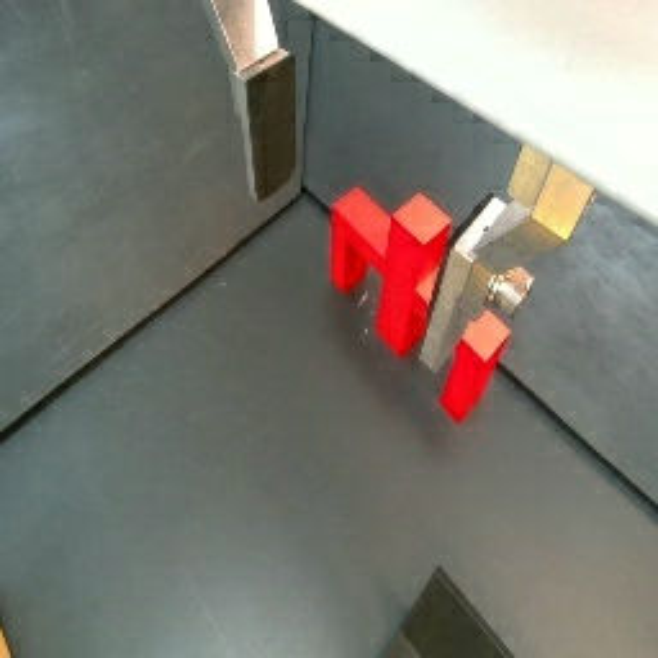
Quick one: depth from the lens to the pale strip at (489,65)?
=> 7.0 centimetres.
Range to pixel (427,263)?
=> 28.7 centimetres.
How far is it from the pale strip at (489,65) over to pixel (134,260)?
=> 33.9 centimetres.
